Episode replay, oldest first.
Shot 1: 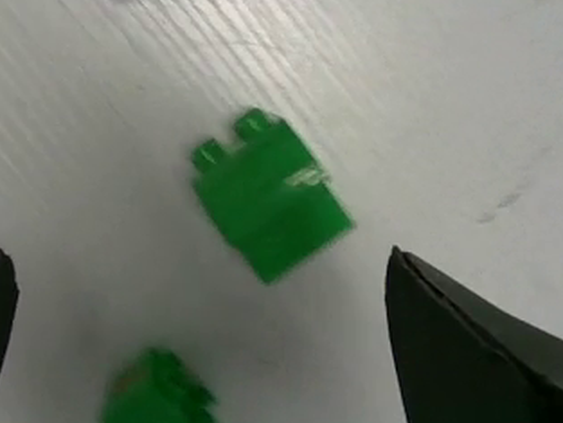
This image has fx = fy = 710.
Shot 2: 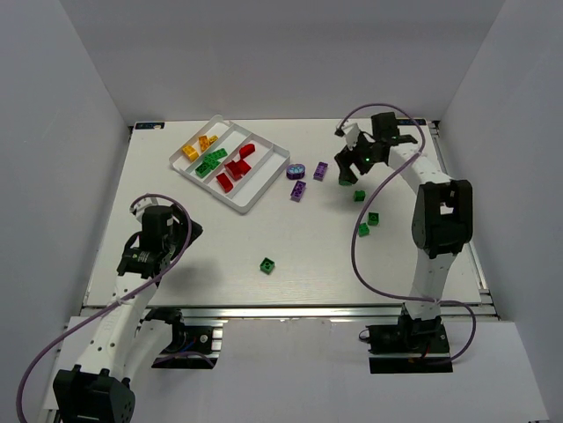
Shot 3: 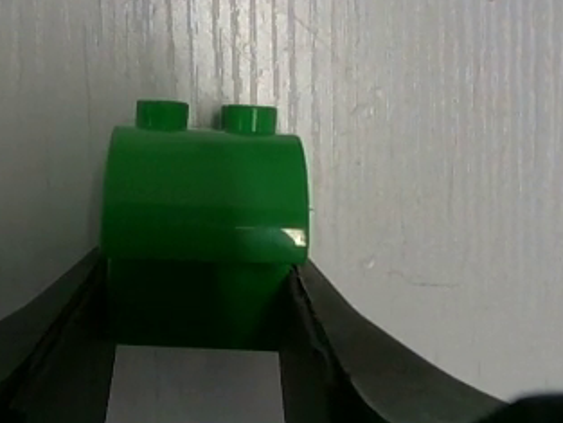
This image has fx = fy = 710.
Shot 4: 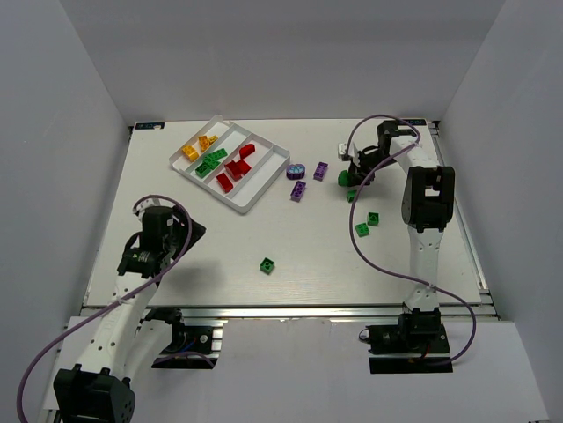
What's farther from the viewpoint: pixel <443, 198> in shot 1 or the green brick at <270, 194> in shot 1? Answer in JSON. {"estimate": "pixel <443, 198> in shot 1"}
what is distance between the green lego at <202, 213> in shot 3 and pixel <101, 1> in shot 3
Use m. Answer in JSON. {"estimate_m": 0.063}
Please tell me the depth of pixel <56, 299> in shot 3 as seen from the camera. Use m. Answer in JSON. {"estimate_m": 0.110}
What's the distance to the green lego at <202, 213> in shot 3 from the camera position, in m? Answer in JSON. {"estimate_m": 0.105}
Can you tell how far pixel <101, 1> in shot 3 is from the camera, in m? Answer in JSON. {"estimate_m": 0.143}
